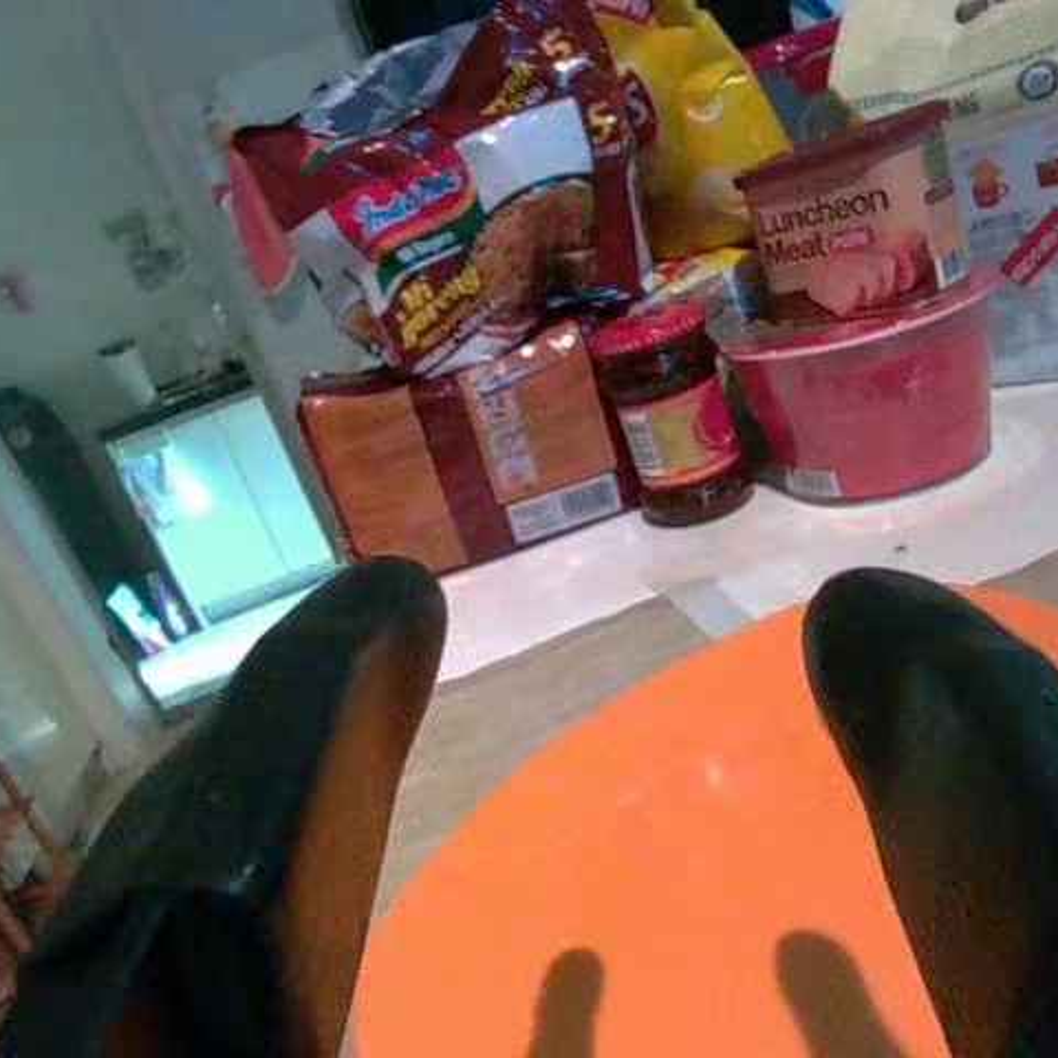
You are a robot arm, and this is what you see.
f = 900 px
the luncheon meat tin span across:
9.2 cm.
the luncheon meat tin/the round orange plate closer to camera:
The round orange plate.
